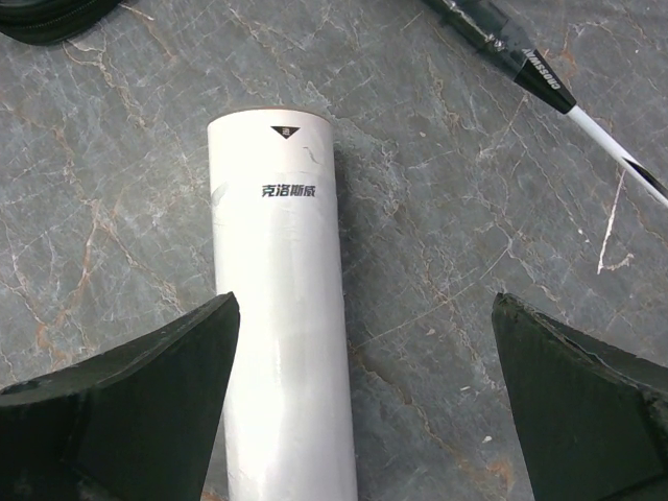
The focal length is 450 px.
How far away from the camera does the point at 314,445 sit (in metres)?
0.215

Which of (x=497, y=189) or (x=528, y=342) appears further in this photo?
(x=497, y=189)

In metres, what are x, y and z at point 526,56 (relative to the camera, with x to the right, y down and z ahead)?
(0.100, -0.101, 0.227)

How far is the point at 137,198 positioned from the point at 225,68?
97 millimetres

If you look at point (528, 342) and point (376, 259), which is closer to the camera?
point (528, 342)

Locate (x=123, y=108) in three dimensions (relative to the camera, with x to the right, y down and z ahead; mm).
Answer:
(-129, -88, 288)

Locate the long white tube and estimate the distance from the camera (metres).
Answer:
(280, 313), 0.214 metres

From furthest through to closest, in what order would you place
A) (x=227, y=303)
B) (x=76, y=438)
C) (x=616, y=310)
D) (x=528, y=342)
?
1. (x=616, y=310)
2. (x=227, y=303)
3. (x=528, y=342)
4. (x=76, y=438)

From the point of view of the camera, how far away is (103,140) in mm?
288

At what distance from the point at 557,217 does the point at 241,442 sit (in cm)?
21.9

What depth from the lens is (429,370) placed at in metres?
0.268

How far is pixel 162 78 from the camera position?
0.944 feet

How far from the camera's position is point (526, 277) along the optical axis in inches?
10.52

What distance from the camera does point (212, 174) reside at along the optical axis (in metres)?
0.228

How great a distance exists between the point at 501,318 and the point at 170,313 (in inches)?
8.15

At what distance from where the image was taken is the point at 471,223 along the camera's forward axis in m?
0.271

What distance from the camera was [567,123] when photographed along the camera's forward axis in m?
0.271

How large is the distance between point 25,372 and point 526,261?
0.308m
